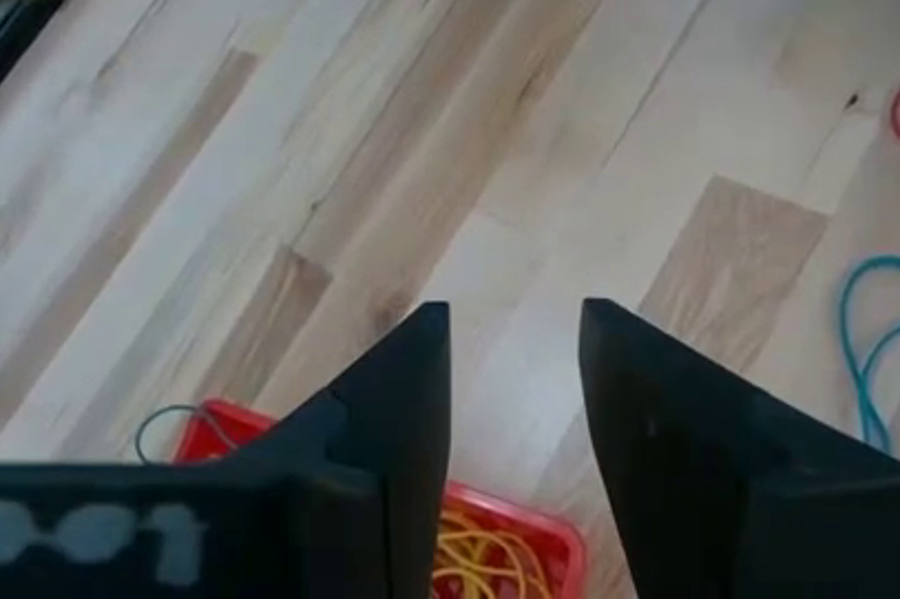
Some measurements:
Prompt: For alignment with the red basket at (x=551, y=536), how much vertical motion in the tool frame does the gripper need? Use cm. Count down as positive.
Response: 13.1

Prompt: What side-to-side motion aligns the claw with the red basket at (x=551, y=536)? Use cm. Use signs: + is right.
Response: 2.2

Prompt: Tool tip moves 20 centimeters along its heading. Still short of the red basket at (x=551, y=536) afterwards? Write 1 for yes and 0 for no.
Response: 0

